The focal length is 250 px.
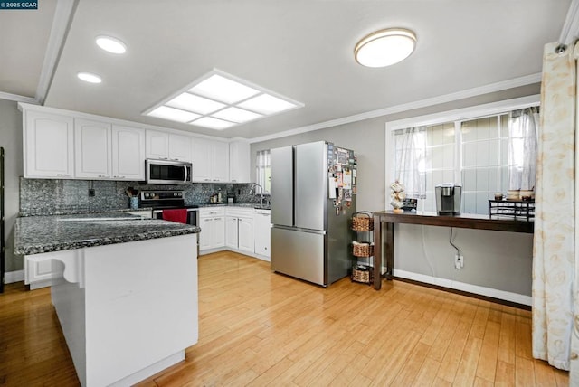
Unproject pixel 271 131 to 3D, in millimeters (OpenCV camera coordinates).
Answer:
(-332, -1167, 4715)

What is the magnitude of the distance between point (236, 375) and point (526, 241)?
294 centimetres

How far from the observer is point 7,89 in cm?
297

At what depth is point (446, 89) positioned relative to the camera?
9.09ft

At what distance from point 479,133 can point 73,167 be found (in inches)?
205

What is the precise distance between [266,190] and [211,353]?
3.63m

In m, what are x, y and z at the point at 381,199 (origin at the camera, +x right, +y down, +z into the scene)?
(1.27, 0.08, 3.47)

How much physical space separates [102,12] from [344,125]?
10.1 feet

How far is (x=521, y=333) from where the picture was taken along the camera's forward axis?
6.77ft

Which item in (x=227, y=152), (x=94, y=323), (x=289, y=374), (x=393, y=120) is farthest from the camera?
(x=227, y=152)

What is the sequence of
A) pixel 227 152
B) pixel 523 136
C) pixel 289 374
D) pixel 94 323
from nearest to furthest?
pixel 94 323 < pixel 289 374 < pixel 523 136 < pixel 227 152

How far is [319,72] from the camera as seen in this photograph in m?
2.34

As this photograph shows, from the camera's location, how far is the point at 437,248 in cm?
304

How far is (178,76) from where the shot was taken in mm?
2367

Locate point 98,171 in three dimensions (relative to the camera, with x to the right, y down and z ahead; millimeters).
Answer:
(-2810, -325, 3678)

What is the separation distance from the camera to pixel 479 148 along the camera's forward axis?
2.86m

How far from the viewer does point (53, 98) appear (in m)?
2.93

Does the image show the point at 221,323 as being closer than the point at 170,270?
No

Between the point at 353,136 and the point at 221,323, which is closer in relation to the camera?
the point at 221,323

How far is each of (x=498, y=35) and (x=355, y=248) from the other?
2.49 metres

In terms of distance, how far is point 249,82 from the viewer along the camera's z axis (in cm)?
248

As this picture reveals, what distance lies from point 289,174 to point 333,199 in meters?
0.69

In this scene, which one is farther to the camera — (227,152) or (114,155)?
(227,152)
